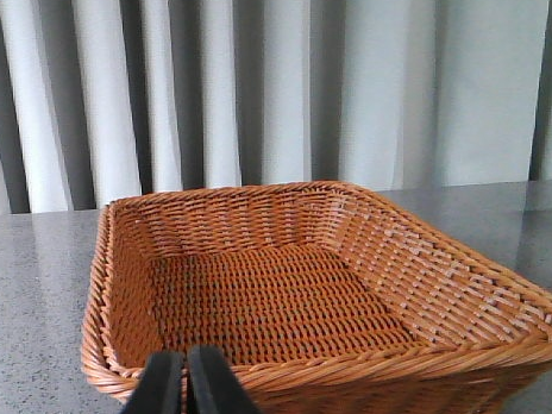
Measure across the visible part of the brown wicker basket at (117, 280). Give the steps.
Physical size ≈ 26.5 cm
Opposite edges: (95, 249), (532, 381)
Apparent size = sqrt((532 - 95)^2 + (381 - 249)^2) = 457 px
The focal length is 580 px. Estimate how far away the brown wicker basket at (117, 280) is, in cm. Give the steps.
Depth = focal length * physical size / apparent size = 580 * 26.5 / 457 = 33.6 cm
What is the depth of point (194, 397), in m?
0.10
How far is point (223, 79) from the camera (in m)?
0.72
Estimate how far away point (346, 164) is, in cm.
76.2
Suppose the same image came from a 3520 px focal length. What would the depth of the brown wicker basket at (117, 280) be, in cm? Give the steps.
Depth = focal length * physical size / apparent size = 3520 * 26.5 / 457 = 204.1 cm
